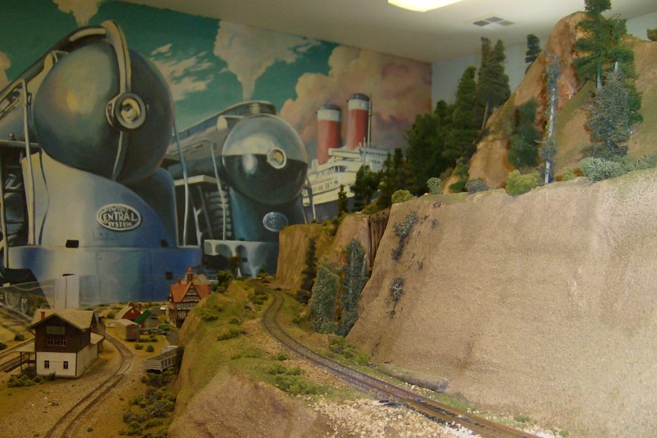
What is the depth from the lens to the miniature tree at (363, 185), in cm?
120.0
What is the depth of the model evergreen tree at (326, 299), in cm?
81.0
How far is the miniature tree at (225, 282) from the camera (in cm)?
150.0
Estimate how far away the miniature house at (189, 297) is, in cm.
164.5
